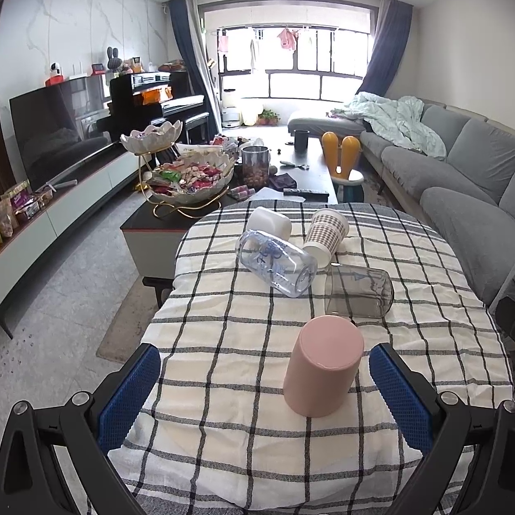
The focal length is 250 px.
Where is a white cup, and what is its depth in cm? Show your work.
Location: (264, 219)
Opposite edges: (249, 216), (291, 228)
Size in the image = sqrt((291 - 249)**2 + (228 - 216)**2) = 44 px
Actual size ~ 7.9 cm
Distance from the camera = focal length * actual size / size in the image = 250 * 7.9 / 44 = 44.9 cm
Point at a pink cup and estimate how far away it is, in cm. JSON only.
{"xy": [323, 364], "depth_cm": 18.8}
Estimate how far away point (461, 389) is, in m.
0.245
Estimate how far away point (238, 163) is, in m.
0.898
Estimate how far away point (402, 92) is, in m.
2.292
